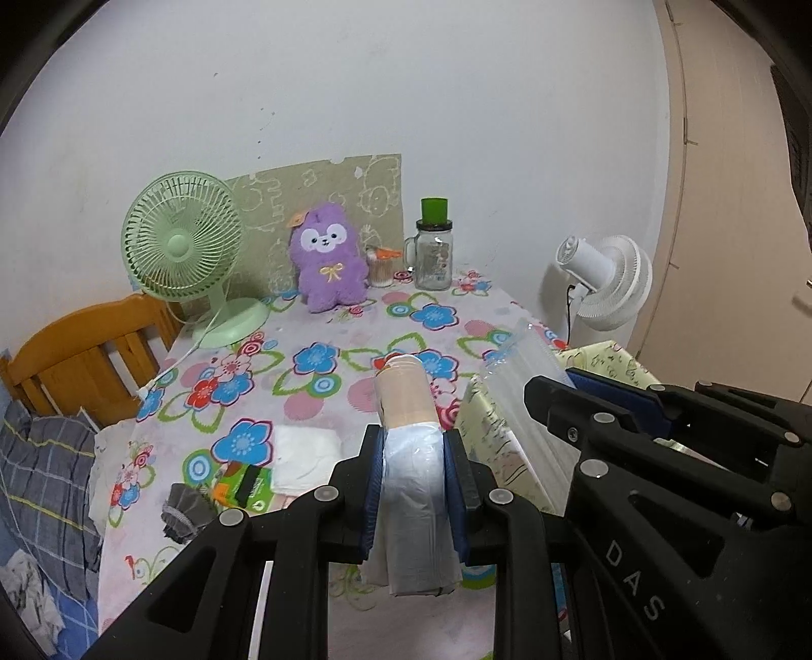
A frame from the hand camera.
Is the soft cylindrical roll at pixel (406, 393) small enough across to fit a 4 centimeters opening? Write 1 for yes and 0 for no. 1
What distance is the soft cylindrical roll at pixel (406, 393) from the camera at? Roughly 12.5 centimeters.
